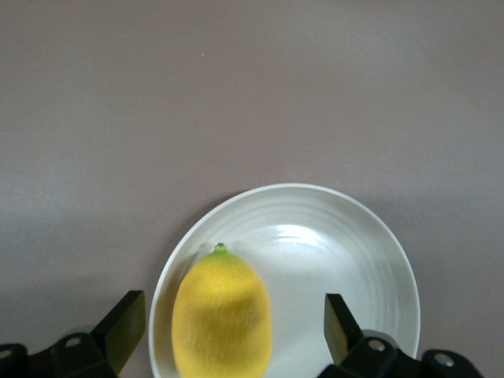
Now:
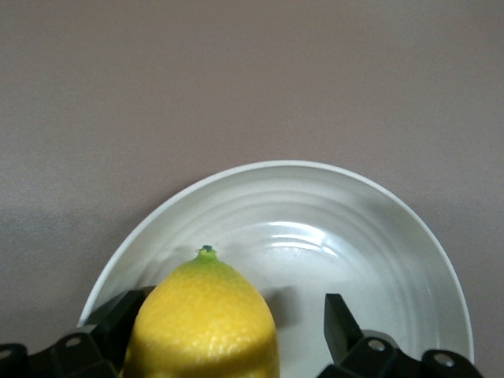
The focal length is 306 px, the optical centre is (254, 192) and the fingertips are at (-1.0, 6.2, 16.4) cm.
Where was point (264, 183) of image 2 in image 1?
[270, 198]
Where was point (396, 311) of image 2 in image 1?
[368, 286]
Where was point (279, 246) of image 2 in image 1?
[282, 242]
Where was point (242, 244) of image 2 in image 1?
[256, 241]
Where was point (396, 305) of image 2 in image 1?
[368, 282]
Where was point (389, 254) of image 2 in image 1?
[362, 246]
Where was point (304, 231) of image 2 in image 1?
[300, 230]
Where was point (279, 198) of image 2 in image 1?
[281, 208]
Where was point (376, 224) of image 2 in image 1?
[352, 225]
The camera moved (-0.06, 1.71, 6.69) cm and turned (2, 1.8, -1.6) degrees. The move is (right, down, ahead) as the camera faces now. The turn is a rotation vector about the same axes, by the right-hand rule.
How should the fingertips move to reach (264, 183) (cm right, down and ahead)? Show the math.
Same point in image 1: (270, 198)
Lens distortion: small
Corrected for the turn = (270, 198) rotated by (-2, -1.8, 1.6) degrees = (260, 209)
Disparity in y = 209 - 183 = 26 px
Pixels from centre = 209 - 192 = 17 px
Depth = (focal length * move down - pixels from centre * move ahead) / disparity = (306 * 1.71 - 17 * 6.69) / 26 = (523.26 - 113.73) / 26 = 409.53 / 26 = 15.8 cm
Right of the camera = (x - centre x) * depth / focal length = (264 - 254) * 15.8 / 306 = 0.5 cm
Down from the camera = (y - centre y) * depth / focal length = (183 - 192) * 15.8 / 306 = -0.5 cm
From the fingertips = (right, down, depth) - fingertips = (0.5, -0.5, 15.8) - (-1.0, 6.2, 16.4) = (1.5, -6.7, -0.6) cm
Would closing now pinch that exact spot? no
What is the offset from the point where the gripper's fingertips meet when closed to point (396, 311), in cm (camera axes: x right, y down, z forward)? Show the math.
Same point in image 1: (368, 286)
Lens distortion: small
Corrected for the turn = (368, 286) rotated by (-2, -1.8, 1.6) degrees = (356, 300)
Disparity in x = 356 - 396 = -40 px
Pixels from centre = 356 - 254 = 102 px
Depth = (focal length * move right - pixels from centre * move ahead) / disparity = (306 * (-0.06) - 102 * 6.69) / (-40) = (-18.36 - 682.38) / (-40) = -700.74 / (-40) = 17.5 cm
Right of the camera = (x - centre x) * depth / focal length = (396 - 254) * 17.5 / 306 = 8.1 cm
Down from the camera = (y - centre y) * depth / focal length = (311 - 192) * 17.5 / 306 = 6.8 cm
From the fingertips = (right, down, depth) - fingertips = (8.1, 6.8, 17.5) - (-1.0, 6.2, 16.4) = (9.1, 0.6, 1.1) cm
Would closing now pinch that exact spot? no
